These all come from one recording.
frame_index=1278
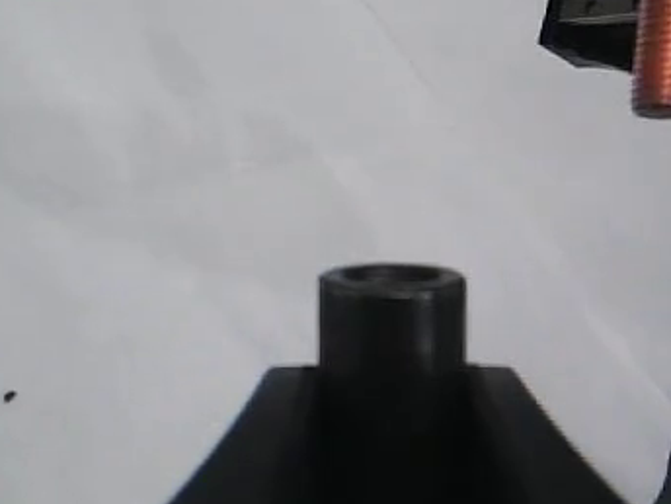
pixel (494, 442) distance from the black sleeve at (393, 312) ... 18 mm.
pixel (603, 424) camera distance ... 615 mm.
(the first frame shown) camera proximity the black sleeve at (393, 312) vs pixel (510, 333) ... The black sleeve at (393, 312).
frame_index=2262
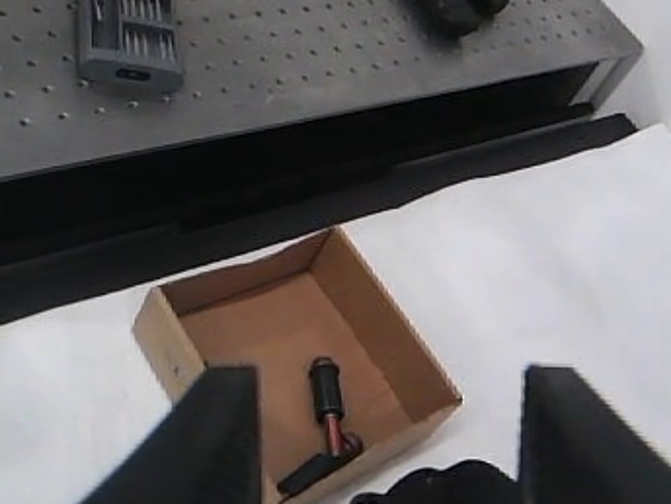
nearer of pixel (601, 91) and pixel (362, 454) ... Pixel (362, 454).
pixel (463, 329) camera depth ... 707 mm.
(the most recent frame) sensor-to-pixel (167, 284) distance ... 575 mm.
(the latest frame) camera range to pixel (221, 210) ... 707 mm.
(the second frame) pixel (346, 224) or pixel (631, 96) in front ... Pixel (346, 224).
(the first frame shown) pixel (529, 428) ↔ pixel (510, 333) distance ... 509 mm.
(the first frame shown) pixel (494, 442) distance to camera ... 96 mm.
